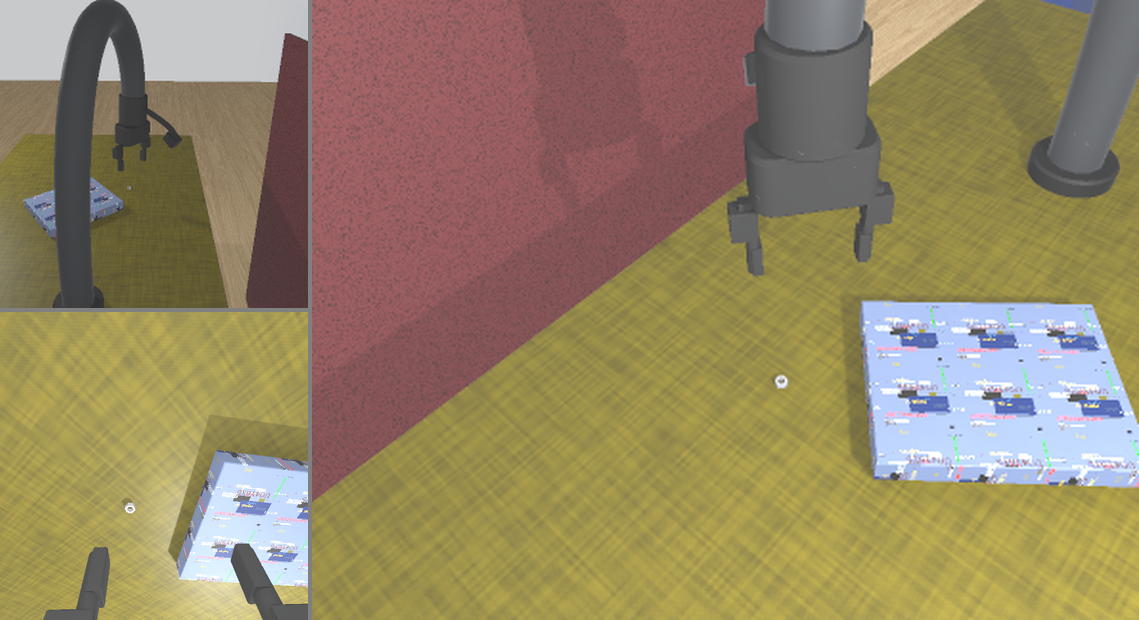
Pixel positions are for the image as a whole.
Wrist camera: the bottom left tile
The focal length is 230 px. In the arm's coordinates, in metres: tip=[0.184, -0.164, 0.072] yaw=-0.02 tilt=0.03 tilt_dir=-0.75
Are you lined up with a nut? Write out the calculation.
Nut: at (130, 509)
Spot straight below the gripper: (156, 471)
Gap right in the picture ≈ -0.028 m
Gap up in the picture ≈ -0.045 m
Picture right, in the arm's axes = (cos(yaw), sin(yaw)) = (cos(-0.02), sin(-0.02)) = (1.000, -0.020)
Picture up, in the arm's axes = (-sin(yaw), cos(yaw)) = (0.020, 1.000)
Move = gap right × picture right + gap up × picture up = -0.028 × (1.000, -0.020) + (-0.045) × (0.020, 1.000) = (-0.029, -0.044) m
Target = tip + move = (0.184, -0.164) + (-0.029, -0.044) = (0.155, -0.208) m
Length of the move = √((-0.029)² + (-0.044)²) = 0.053 m
Lined up (within 0.02 m)? 0.053 ≥ 0.02, so no
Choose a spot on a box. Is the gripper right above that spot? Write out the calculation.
Box: at (282, 518)
Spot straight below the gripper: (156, 471)
Gap right in the picture ≈ 0.125 m
Gap up in the picture ≈ -0.047 m
Picture right, in the arm's axes = (cos(yaw), sin(yaw)) = (cos(-0.02), sin(-0.02)) = (1.000, -0.020)
Picture up, in the arm's axes = (-sin(yaw), cos(yaw)) = (0.020, 1.000)
Move = gap right × picture right + gap up × picture up = 0.125 × (1.000, -0.020) + (-0.047) × (0.020, 1.000) = (0.124, -0.050) m
Target = tip + move = (0.184, -0.164) + (0.124, -0.050) = (0.308, -0.214) m
Length of the move = √(0.124² + (-0.050)²) = 0.134 m
Lined up (within 0.02 m)? 0.134 ≥ 0.02, so no
